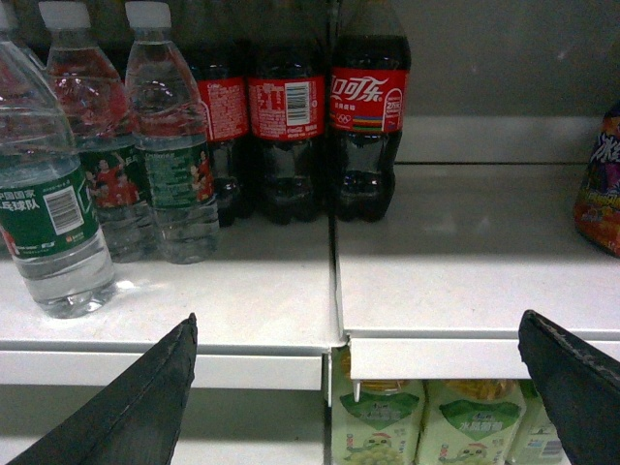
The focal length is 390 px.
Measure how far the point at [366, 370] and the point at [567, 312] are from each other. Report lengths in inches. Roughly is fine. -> roughly 7 inches
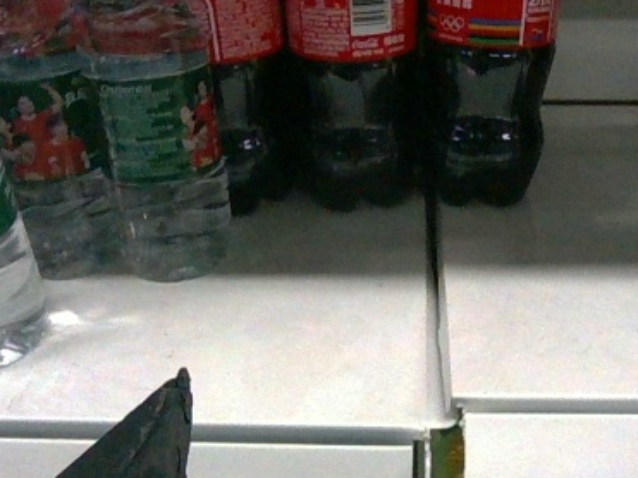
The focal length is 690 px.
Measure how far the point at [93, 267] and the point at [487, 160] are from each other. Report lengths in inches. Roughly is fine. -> roughly 9 inches
